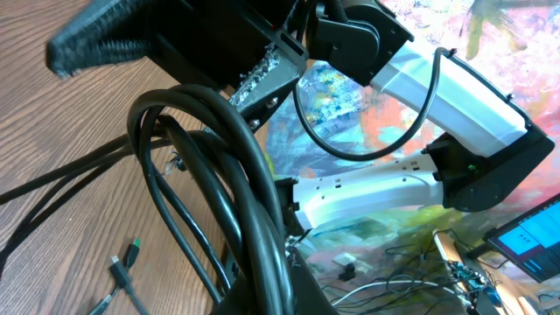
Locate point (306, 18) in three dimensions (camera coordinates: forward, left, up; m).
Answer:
(0.239, -0.022, 0.117)

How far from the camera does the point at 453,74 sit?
0.882ft

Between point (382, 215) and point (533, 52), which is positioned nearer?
point (533, 52)

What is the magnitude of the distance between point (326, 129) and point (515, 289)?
131.4 centimetres

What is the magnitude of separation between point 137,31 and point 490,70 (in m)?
1.00

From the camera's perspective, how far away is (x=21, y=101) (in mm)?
411

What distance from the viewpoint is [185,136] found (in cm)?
8.1

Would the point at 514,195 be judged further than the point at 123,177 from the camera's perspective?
Yes

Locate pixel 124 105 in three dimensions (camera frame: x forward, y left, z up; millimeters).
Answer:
(532, 294, 99)

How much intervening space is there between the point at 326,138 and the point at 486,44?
545 mm

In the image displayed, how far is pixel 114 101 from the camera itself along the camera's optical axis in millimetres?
522

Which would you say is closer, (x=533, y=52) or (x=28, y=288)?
(x=28, y=288)

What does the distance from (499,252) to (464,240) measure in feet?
0.60

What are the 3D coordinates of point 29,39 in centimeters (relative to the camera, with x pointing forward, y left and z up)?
(47.8, 42.6, 20.0)

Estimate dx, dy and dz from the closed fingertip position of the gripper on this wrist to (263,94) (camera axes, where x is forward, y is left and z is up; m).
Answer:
(0.050, 0.008, 0.066)

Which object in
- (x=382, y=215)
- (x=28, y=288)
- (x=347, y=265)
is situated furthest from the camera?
(x=347, y=265)

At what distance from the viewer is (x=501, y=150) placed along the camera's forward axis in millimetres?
313

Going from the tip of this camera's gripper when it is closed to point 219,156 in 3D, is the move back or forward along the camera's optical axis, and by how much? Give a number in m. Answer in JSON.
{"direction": "back", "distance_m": 0.017}

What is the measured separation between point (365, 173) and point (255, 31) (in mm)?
287

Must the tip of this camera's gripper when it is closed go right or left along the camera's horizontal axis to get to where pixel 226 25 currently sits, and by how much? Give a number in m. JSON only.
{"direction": "left", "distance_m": 0.030}

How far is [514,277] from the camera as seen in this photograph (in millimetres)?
1358

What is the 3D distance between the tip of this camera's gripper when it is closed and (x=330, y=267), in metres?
1.69

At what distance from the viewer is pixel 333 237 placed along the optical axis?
1.45 m

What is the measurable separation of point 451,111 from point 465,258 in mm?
1322

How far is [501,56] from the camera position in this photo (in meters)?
0.81

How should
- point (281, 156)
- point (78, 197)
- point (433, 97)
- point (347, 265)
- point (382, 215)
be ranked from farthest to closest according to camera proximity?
point (347, 265) > point (382, 215) > point (281, 156) > point (78, 197) > point (433, 97)

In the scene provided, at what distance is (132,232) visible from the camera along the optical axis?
41.0 cm
